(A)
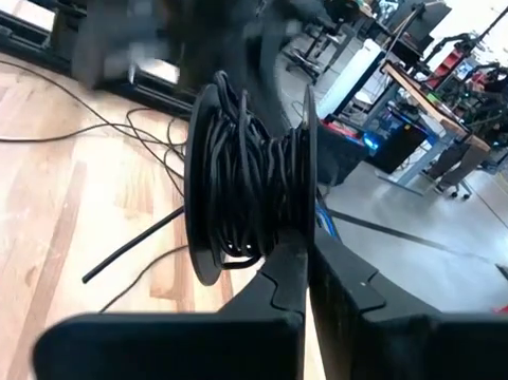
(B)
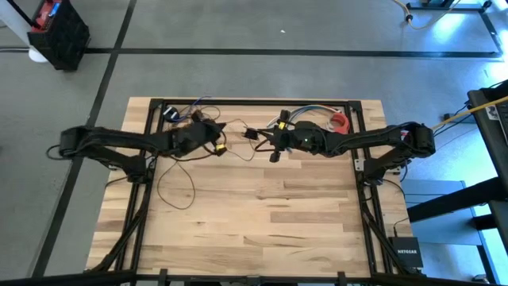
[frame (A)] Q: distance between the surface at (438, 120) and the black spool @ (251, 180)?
308.4 cm.

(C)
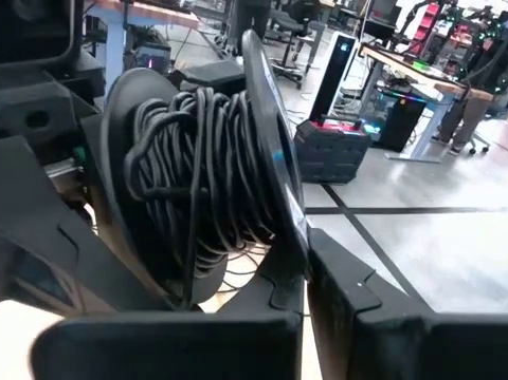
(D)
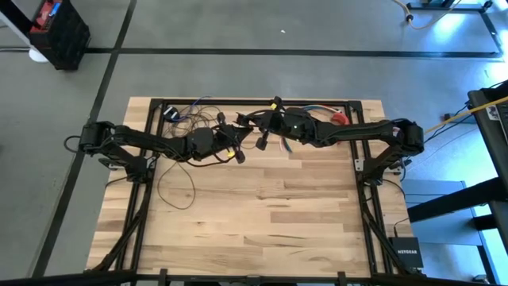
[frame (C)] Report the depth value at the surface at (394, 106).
305.2 cm.

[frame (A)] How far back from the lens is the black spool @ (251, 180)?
12.1 cm.

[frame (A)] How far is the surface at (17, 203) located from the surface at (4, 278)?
7.7 cm.

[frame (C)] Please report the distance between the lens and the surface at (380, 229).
211.3 cm.

